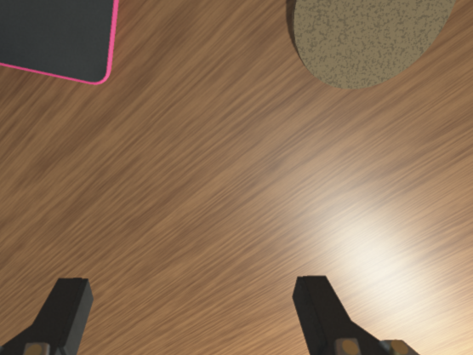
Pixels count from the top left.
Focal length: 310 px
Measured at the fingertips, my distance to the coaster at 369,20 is 19.1 centimeters.
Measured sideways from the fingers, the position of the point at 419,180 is 20.1 centimeters to the right.
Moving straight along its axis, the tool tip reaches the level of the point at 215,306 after 13.8 centimeters.
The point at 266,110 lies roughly 14.6 centimeters from the fingertips.
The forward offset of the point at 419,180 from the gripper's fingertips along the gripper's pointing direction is 14.8 centimeters.
